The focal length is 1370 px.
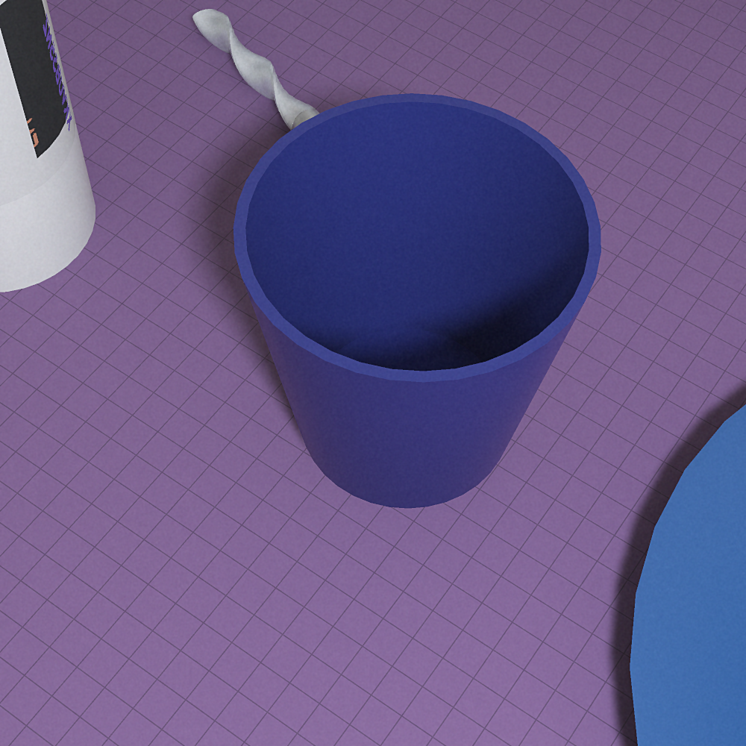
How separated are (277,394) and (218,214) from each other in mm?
73

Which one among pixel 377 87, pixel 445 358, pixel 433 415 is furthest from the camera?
pixel 377 87

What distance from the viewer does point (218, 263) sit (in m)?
0.441

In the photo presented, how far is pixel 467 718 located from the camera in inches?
14.19

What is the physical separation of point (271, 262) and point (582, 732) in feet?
0.484

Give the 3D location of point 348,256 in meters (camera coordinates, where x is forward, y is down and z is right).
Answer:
(0.394, -0.034, -0.007)

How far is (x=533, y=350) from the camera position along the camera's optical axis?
0.317 metres

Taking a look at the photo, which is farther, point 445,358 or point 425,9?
point 425,9

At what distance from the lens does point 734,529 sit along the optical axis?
37.5 cm

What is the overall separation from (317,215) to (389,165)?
0.024 meters

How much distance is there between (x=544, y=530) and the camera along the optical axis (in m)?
0.391

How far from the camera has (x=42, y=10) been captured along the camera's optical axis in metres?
0.372

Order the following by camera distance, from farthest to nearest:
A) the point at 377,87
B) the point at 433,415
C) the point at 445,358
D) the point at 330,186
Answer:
the point at 377,87
the point at 445,358
the point at 330,186
the point at 433,415

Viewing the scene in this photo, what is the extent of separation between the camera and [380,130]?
0.365 meters

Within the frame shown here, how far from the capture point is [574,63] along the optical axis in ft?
1.615

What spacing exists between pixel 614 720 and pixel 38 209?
222 mm

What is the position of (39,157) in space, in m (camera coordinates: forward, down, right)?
(0.398, -0.062, -0.097)

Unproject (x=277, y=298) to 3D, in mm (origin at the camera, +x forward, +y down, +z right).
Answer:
(368, -20, -26)

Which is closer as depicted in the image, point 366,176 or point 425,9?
point 366,176

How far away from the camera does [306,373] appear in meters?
0.330

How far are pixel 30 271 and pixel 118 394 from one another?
2.03 inches

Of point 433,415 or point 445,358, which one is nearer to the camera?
point 433,415

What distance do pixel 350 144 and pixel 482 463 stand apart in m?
0.094
